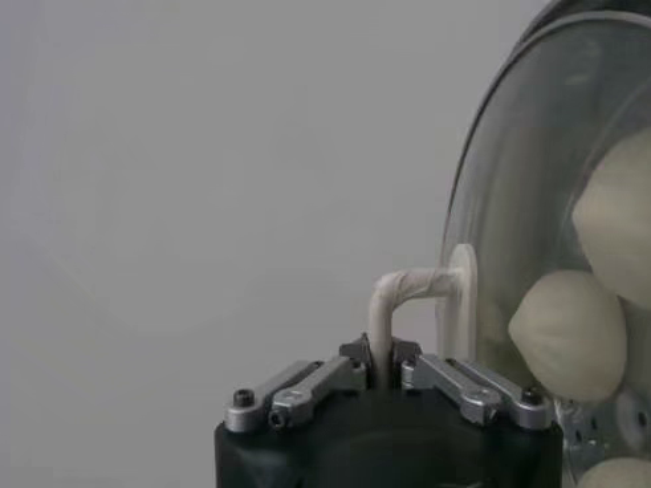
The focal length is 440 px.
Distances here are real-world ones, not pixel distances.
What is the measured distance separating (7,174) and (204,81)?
0.241 m

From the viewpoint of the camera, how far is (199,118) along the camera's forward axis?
501 millimetres

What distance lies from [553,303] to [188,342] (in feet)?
1.267

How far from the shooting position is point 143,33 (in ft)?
1.655

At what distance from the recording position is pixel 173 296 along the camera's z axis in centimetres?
49.9

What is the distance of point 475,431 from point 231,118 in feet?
1.448

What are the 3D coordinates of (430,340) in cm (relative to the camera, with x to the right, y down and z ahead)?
(12.0, 10.9, 48.9)

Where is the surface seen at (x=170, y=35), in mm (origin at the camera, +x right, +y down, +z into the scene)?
(-175, -237, 504)

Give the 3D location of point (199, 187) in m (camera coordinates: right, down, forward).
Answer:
(-0.140, -0.063, 0.499)

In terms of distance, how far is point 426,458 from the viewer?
0.128 m

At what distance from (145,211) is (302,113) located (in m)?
0.208

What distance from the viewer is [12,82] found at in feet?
1.652

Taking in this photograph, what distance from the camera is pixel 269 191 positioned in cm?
49.6

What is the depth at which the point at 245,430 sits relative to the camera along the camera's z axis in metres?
0.148

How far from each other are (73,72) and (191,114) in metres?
0.140

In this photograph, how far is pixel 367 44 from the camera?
1.631 ft

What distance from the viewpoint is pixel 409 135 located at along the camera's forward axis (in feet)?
1.609

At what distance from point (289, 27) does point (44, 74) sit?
0.279 meters
